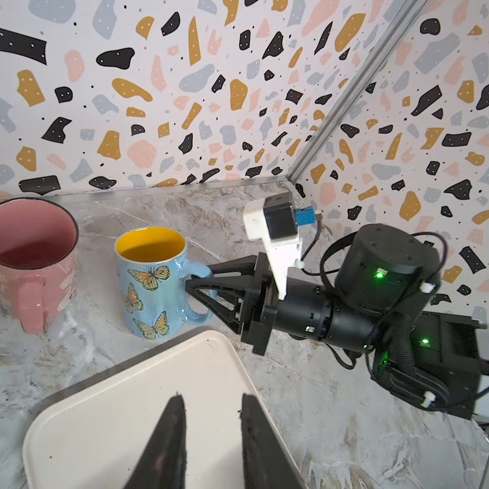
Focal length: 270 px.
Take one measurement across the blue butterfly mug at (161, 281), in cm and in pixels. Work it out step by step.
Actual size ≈ 10.1 cm
Opposite edges: (119, 287), (206, 276)
Apparent size = sqrt((206 - 119)^2 + (287 - 276)^2) = 88 px
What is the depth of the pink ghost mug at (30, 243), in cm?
29.2
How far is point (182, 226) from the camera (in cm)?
53.2
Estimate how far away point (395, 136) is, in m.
0.646
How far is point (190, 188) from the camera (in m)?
0.616
